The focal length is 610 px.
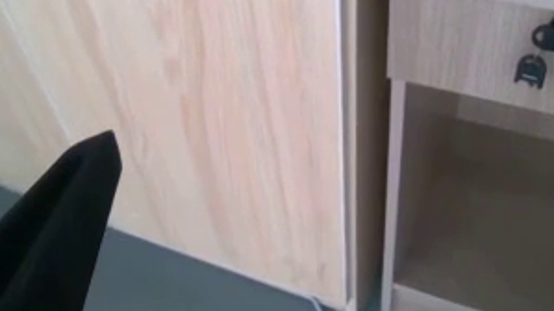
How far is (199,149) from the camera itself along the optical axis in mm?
754

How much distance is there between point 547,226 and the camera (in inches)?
35.58

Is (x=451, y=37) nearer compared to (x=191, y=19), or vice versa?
(x=451, y=37)

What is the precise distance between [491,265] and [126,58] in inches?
23.04

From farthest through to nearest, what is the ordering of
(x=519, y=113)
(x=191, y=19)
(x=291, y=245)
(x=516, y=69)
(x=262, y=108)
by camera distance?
1. (x=519, y=113)
2. (x=291, y=245)
3. (x=262, y=108)
4. (x=191, y=19)
5. (x=516, y=69)

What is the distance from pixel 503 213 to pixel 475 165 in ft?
0.315

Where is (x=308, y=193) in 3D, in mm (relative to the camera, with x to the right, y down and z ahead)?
(39, 47, 733)

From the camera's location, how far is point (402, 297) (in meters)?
0.898

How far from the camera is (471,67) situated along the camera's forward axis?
1.730 ft

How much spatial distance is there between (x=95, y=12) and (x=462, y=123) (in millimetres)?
641

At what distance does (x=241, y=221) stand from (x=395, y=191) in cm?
23.4

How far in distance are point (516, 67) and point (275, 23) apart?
0.216 meters

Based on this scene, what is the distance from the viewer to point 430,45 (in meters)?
0.529

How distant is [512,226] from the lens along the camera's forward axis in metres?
0.911

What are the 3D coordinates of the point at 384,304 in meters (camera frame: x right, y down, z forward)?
(0.164, 0.227, 0.912)

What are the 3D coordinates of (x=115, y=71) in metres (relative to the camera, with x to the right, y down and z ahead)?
(-0.185, -0.097, 0.711)

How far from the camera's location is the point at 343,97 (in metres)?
0.601

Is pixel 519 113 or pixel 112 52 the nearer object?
pixel 112 52

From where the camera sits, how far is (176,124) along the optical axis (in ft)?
2.422

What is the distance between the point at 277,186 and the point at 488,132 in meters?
0.451

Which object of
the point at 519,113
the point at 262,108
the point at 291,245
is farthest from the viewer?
the point at 519,113

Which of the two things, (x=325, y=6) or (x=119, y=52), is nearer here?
(x=325, y=6)

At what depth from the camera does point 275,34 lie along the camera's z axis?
22.60 inches
